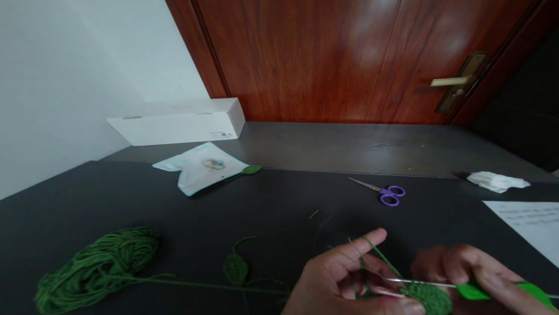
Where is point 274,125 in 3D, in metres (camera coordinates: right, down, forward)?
(-0.015, -0.187, 0.730)

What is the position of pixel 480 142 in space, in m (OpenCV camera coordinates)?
(0.674, -0.070, 0.442)

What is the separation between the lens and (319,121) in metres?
0.723

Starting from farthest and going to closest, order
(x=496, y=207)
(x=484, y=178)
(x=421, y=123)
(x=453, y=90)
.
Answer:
(x=421, y=123)
(x=453, y=90)
(x=484, y=178)
(x=496, y=207)

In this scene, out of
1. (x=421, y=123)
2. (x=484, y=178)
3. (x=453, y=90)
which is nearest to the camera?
(x=484, y=178)

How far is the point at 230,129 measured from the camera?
0.572 metres

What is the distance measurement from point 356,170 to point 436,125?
0.557 meters

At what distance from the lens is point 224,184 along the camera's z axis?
0.396 meters

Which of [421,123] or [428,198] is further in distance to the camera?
[421,123]

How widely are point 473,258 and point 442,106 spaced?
2.381 feet

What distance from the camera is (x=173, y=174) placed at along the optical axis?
44.6 cm

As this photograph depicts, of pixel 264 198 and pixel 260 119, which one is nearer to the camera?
pixel 264 198

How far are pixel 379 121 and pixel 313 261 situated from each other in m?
0.723

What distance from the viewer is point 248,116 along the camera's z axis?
0.803 meters

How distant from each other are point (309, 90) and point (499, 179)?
638 millimetres

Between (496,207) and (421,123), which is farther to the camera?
(421,123)

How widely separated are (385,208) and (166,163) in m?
0.488

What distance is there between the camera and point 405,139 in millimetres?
496

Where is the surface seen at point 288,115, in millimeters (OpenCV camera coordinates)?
(45, -254, 733)

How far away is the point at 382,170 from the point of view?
365 mm

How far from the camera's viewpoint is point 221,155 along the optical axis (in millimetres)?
483

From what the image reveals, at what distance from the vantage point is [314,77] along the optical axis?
1.936ft

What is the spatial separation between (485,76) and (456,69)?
101 mm
